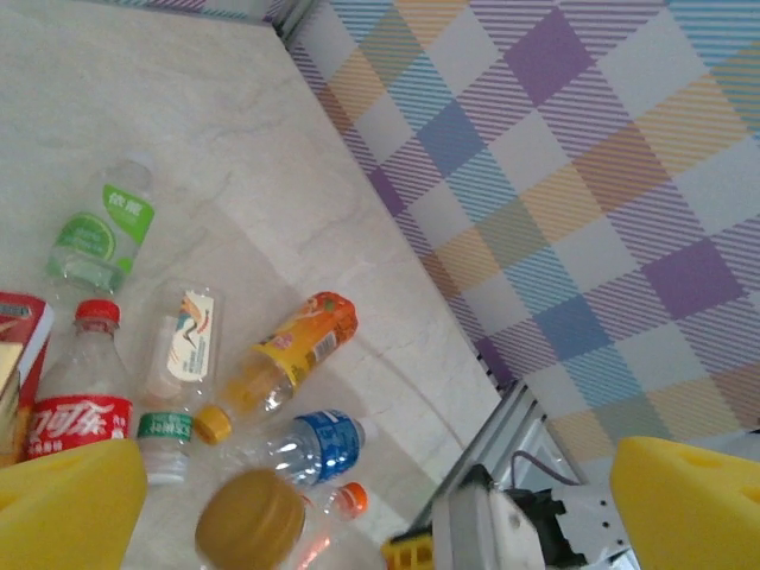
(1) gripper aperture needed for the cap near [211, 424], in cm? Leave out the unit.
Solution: 3.1
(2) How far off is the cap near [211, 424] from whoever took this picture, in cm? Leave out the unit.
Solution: 37.8
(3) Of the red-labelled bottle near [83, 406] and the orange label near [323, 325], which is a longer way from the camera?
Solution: orange label
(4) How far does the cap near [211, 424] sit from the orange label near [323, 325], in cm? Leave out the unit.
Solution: 14.6
